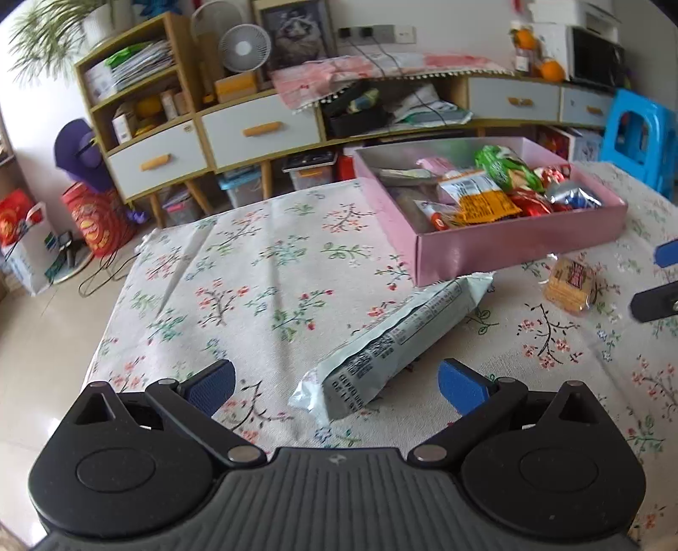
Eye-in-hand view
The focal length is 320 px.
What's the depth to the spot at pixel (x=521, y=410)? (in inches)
Depth: 3.1 inches.
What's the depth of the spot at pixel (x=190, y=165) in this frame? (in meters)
Roughly 0.938 meters.
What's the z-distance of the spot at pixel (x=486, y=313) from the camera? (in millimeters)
The depth is 198 millimeters.
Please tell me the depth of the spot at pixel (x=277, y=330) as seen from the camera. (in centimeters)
It's roughly 21.5 centimeters from the lens.
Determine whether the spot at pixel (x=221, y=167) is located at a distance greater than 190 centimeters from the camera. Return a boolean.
false
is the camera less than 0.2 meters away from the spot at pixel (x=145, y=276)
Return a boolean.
false
